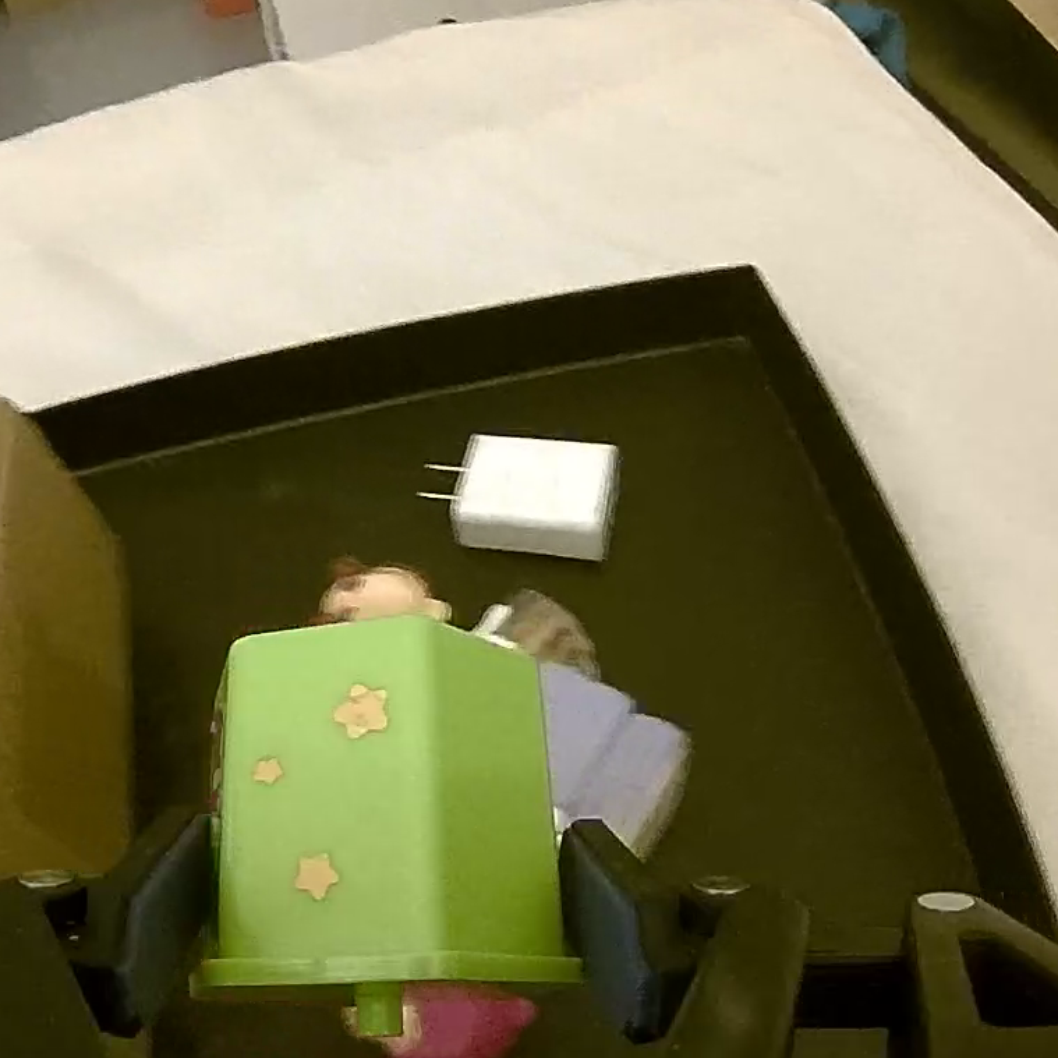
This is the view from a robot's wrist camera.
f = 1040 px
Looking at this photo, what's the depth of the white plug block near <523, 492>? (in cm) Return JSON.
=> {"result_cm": 31.1}
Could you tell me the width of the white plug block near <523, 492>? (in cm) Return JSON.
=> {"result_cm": 4.8}
